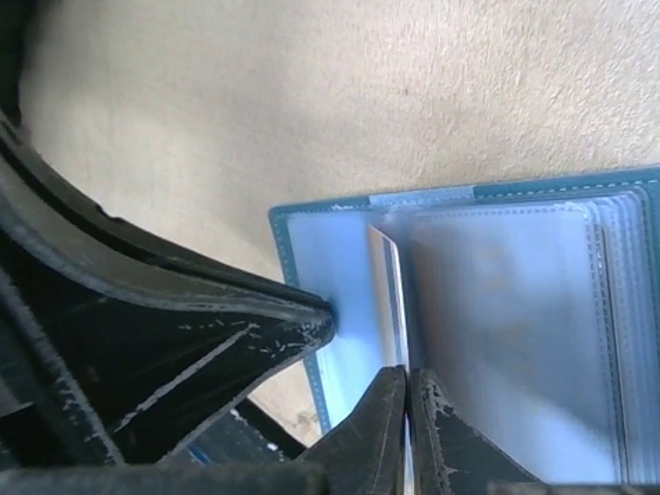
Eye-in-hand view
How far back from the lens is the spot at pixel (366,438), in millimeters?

92 mm

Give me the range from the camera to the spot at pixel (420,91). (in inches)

6.5 in

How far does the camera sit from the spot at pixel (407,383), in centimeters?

12.8 cm

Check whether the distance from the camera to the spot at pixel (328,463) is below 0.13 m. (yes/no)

Yes

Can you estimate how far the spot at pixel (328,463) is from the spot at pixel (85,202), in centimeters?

12.4 cm

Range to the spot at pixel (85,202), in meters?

0.179 m

